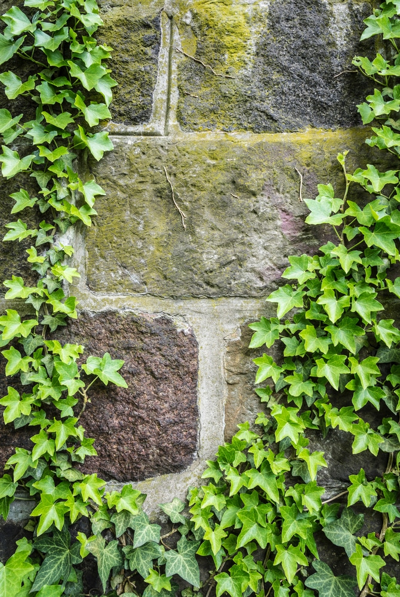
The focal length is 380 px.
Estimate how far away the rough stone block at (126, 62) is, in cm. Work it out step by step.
Endpoints: (130, 0), (130, 124)
Physical size ≈ 28.5 cm
Size in the image = 124 − 0 = 124 px
Distance = focal length × physical size ÷ size in the image = 380 × 28.5 ÷ 124 = 87.3 cm
